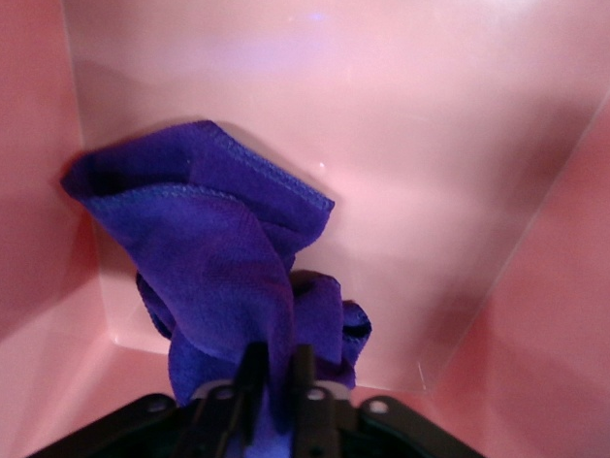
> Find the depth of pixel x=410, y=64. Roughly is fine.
15 centimeters
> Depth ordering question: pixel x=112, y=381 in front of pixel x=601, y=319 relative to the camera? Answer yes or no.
no
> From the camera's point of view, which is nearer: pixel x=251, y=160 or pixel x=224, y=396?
pixel x=224, y=396
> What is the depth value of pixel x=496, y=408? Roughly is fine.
19 centimeters
